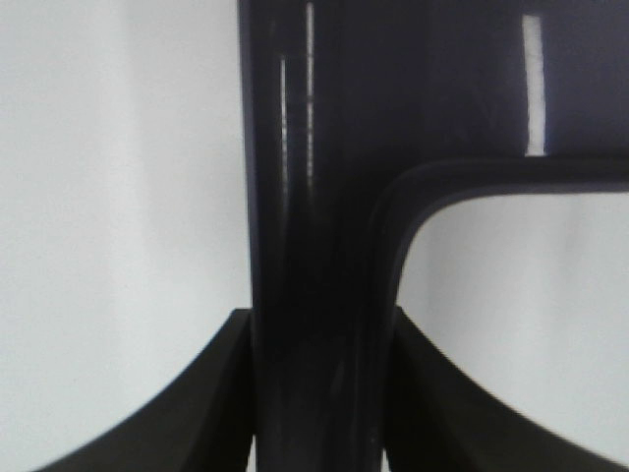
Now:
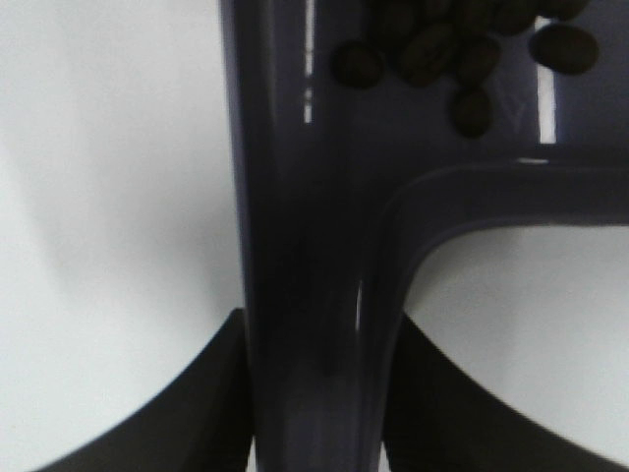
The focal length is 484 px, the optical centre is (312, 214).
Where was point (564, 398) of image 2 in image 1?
[529, 280]
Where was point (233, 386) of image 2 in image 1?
on the gripper
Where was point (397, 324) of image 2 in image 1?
on the gripper
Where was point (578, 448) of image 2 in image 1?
on the gripper
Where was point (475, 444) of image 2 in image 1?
on the gripper
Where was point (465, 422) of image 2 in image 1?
on the gripper
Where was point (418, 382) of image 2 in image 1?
on the gripper
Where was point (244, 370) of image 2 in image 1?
on the gripper
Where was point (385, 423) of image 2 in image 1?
on the gripper
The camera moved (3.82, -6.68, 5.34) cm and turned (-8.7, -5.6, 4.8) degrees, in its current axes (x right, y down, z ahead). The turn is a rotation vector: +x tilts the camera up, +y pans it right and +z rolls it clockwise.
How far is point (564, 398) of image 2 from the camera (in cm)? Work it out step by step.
Same point in image 1: (529, 280)
Lens distortion: small
Corrected for the turn = (529, 280) rotated by (8.7, 5.6, -4.8) degrees = (589, 186)
Parallax in y = 186 - 398 = -212 px
Pixels from centre = 186 - 214 = -28 px
Depth = (focal length * move down - pixels from centre * move ahead) / parallax = (484 * (-6.68) - (-28) * 5.34) / (-212) = (-3233.12 - (-149.52)) / (-212) = -3083.6 / (-212) = 14.5 cm
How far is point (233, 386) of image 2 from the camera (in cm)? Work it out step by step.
Same point in image 1: it moves with the camera, so can't triangulate
Estimated depth: about 8.8 cm
